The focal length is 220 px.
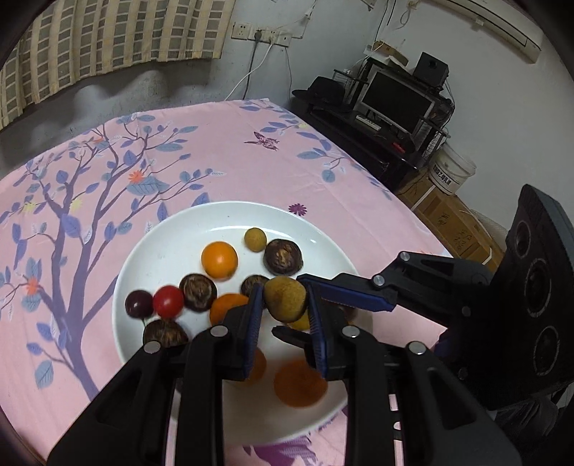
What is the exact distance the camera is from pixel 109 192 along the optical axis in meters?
0.244

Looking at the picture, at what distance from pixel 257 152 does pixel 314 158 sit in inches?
4.41

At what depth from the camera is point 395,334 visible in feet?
0.776

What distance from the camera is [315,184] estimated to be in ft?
1.210

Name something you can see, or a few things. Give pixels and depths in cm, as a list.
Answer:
- small tan longan [255, 239]: 24.5 cm
- pink floral tablecloth [215, 143]: 38.2 cm
- dark cherry [138, 304]: 15.6 cm
- red cherry tomato [168, 302]: 16.2 cm
- white plate [230, 222]: 26.1 cm
- white bucket [450, 169]: 94.5 cm

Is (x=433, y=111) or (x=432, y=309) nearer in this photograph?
(x=432, y=309)

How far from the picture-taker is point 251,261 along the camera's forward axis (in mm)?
249

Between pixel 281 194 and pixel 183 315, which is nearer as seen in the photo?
pixel 183 315

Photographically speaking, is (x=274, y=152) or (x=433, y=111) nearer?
(x=274, y=152)

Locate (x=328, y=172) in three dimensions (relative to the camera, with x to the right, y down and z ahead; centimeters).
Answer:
(8.3, -11.9, 39.7)

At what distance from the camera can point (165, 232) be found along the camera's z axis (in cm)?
21.5

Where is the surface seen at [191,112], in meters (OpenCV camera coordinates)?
(-0.219, -0.293, 0.432)

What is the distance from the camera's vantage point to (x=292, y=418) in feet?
0.464

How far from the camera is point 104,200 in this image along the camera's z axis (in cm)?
23.5

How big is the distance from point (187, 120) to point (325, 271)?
0.427 metres

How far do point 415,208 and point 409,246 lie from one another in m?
0.912

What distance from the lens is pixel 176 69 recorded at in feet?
2.081

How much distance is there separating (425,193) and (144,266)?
4.141ft
